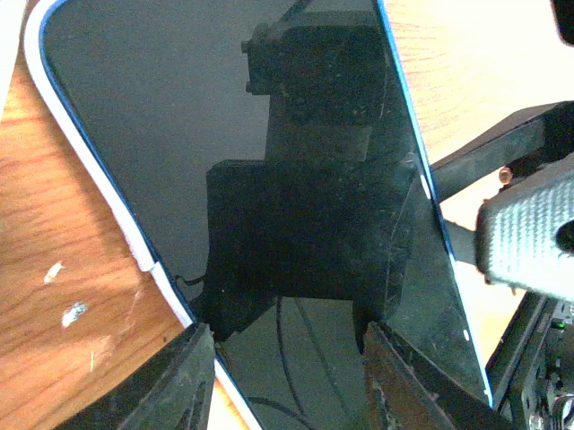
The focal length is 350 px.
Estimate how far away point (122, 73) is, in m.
0.079
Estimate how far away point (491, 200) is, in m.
0.072
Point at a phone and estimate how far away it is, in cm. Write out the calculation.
Location: (280, 192)
Endpoints: (126, 239), (426, 157)
Span in pixels = √((426 − 126)² + (239 − 157)²) = 311 px
True span ≈ 8.0 cm
Distance = focal length × true span / span in pixels = 350 × 8.0 / 311 = 9.0 cm
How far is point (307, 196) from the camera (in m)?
0.087
